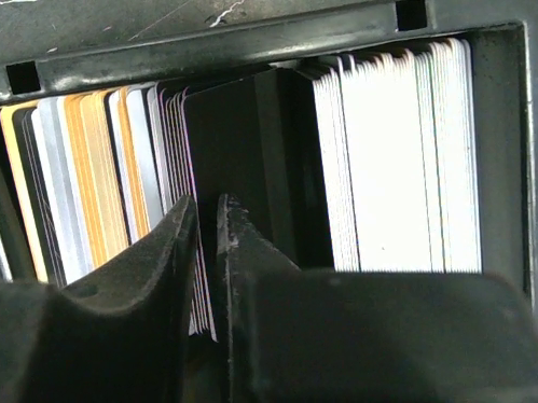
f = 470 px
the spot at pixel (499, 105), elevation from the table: 2in
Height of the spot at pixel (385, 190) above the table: 2in
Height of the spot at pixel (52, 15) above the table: 0in
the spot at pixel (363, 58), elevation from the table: 2in
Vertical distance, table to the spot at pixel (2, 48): 0in
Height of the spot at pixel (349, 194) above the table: 2in
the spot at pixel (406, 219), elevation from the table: 2in
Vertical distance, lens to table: 7in
